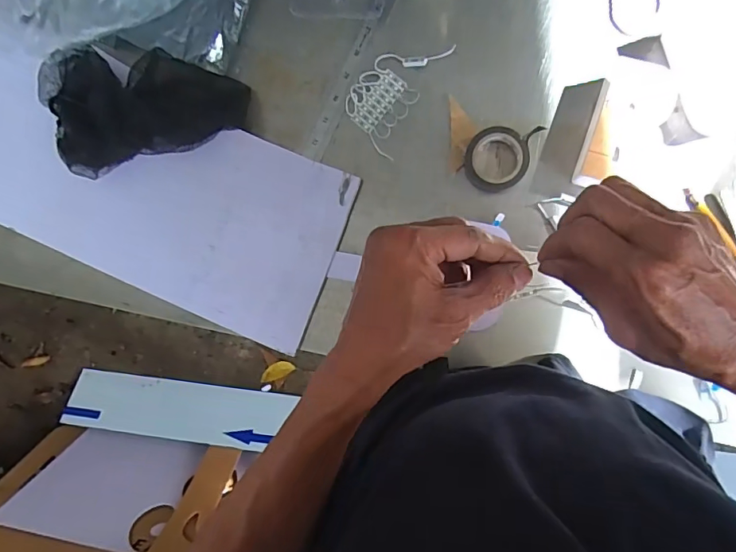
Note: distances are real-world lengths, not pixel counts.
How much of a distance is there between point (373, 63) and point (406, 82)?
4.1 cm

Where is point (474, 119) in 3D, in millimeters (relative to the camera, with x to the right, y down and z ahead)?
(108, -158, 478)

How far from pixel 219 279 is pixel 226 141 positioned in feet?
0.48

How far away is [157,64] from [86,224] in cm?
19.7

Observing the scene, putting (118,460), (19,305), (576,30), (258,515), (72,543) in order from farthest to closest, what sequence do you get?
(19,305)
(118,460)
(72,543)
(576,30)
(258,515)

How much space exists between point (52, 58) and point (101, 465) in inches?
43.15

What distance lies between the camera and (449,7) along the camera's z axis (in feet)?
1.54

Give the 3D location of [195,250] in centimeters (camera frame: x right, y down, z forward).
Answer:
(-18.4, -2.8, 53.0)

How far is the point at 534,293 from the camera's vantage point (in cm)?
45.4

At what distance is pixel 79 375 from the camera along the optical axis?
1.44m

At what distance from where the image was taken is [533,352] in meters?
0.47

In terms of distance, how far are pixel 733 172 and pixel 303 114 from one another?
1.400 ft

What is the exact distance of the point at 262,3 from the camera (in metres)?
0.52

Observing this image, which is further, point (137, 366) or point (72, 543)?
point (137, 366)

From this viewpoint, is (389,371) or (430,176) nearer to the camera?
(389,371)

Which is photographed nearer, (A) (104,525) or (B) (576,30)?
(B) (576,30)

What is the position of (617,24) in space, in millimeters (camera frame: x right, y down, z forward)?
(243, -245, 452)

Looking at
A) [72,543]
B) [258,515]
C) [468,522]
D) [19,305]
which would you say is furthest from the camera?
[19,305]

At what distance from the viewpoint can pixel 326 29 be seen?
1.667ft

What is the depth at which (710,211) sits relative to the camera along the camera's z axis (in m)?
0.43

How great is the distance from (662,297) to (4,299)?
1736 mm

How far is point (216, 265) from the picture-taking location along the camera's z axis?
53.0 centimetres

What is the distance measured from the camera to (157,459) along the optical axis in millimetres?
1315
